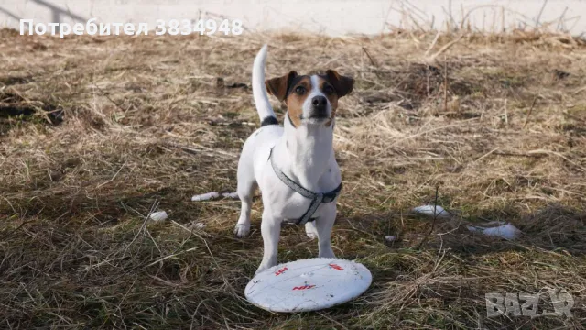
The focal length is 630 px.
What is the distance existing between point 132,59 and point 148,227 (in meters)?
5.18

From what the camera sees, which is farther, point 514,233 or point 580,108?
point 580,108

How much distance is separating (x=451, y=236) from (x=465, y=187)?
1.01 metres

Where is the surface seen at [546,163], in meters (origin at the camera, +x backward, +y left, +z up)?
(-5.11, -2.04, 0.01)

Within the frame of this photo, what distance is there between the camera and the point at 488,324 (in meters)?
2.85

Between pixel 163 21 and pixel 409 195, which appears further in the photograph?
pixel 163 21

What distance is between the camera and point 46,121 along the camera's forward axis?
6.16 meters

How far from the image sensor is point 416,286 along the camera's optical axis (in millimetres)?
3049

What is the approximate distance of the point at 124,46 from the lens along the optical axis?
962 cm

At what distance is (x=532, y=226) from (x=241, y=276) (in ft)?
6.33

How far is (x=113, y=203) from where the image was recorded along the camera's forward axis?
433 cm

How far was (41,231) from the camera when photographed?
3.71 m

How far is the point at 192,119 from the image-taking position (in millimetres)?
6301

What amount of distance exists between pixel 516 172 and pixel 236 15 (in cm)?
651

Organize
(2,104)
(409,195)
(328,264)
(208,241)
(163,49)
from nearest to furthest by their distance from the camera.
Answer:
(328,264) < (208,241) < (409,195) < (2,104) < (163,49)

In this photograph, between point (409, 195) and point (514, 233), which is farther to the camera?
point (409, 195)

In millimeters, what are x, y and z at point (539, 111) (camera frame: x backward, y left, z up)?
(-6602, -2570, 558)

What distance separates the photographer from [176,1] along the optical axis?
10.4 metres

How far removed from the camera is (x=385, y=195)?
459cm

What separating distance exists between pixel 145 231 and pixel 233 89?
388 cm

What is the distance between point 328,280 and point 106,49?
7375 millimetres

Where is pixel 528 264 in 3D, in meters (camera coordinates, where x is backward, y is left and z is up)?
(-3.43, -1.28, -0.54)

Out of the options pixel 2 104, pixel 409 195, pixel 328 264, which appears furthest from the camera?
pixel 2 104
